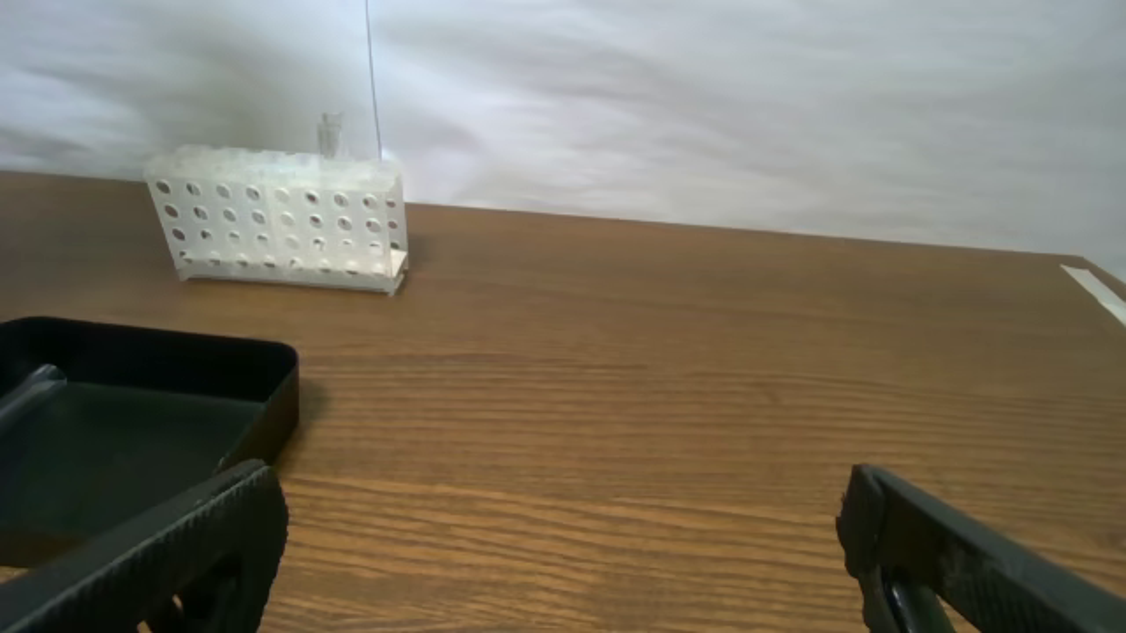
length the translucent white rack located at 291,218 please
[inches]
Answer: The actual length of the translucent white rack located at 291,218 is close to 7.4 in.
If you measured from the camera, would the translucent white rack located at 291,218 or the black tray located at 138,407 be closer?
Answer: Between the translucent white rack located at 291,218 and the black tray located at 138,407, the one that comes first in depth is the black tray.
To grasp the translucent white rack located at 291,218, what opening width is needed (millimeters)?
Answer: A grasp on the translucent white rack located at 291,218 requires a jaw opening of about 103 mm.
